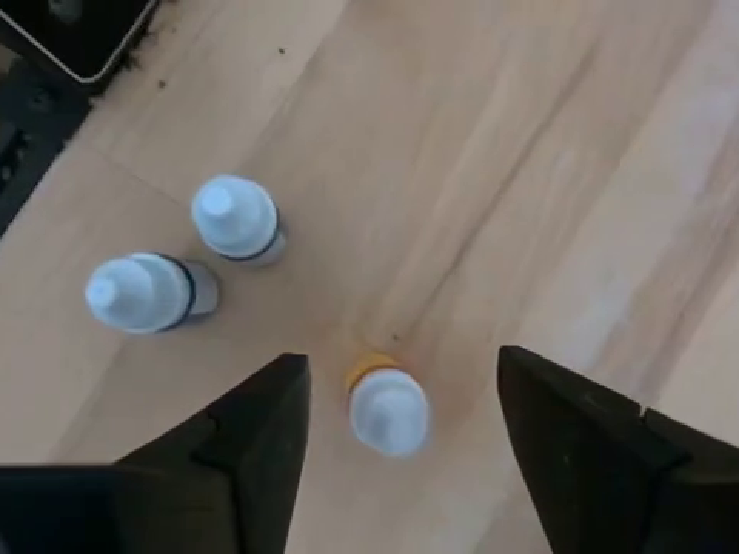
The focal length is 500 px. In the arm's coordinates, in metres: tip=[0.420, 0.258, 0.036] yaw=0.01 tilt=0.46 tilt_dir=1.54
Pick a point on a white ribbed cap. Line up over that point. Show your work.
White ribbed cap: pixel (137, 290)
Going straight down, the gripper lands at: (406, 365)
Gap right in the image ~ -0.054 m
Gap up in the image ~ 0.016 m
Image right, in the arm's axes = (cos(yaw), sin(yaw)) = (cos(0.01), sin(0.01)) = (1.000, 0.010)
Image up, in the arm's axes = (-sin(yaw), cos(yaw)) = (-0.010, 1.000)
Move = gap right * image right + gap up * image up = -0.054 * (1.000, 0.010) + 0.016 * (-0.010, 1.000) = (-0.054, 0.015) m
Target = tip + move = (0.420, 0.258) + (-0.054, 0.015) = (0.366, 0.273) m
Length of the move = sqrt((-0.054)**2 + 0.015**2) = 0.056 m
Lined up before moving (within 0.02 m)? 0.056 >= 0.02, so no
